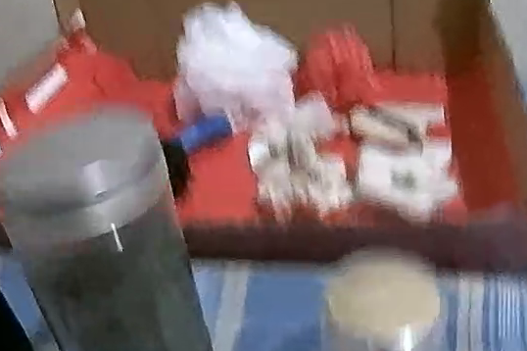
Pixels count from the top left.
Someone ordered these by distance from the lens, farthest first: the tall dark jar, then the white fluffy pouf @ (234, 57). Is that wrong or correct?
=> Wrong.
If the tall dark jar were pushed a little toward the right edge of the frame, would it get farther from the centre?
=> No.
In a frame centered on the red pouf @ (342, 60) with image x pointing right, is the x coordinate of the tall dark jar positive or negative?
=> Negative.
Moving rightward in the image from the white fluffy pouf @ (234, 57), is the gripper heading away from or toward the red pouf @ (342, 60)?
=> Toward.
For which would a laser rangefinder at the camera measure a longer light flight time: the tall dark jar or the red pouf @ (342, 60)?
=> The red pouf.
